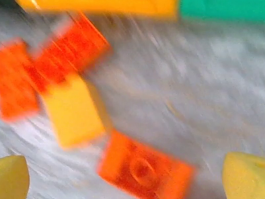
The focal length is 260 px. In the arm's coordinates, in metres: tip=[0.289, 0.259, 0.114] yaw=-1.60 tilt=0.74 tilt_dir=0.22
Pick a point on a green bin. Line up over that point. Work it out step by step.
Green bin: at (254, 2)
Where the gripper would land: (151, 155)
Gap right in the image ≈ 0.069 m
Gap up in the image ≈ 0.089 m
Image right, in the arm's axes = (cos(yaw), sin(yaw)) = (cos(-1.60), sin(-1.60)) = (-0.029, -1.000)
Image up, in the arm's axes = (-sin(yaw), cos(yaw)) = (1.000, -0.029)
Move = gap right * image right + gap up * image up = 0.069 * (-0.029, -1.000) + 0.089 * (1.000, -0.029) = (0.087, -0.072) m
Goal = tip + move = (0.289, 0.259) + (0.087, -0.072) = (0.376, 0.187) m
Length of the move = sqrt(0.087^2 + (-0.072)^2) = 0.113 m
Lined up to begin with (within 0.02 m)? 0.113 >= 0.02, so no
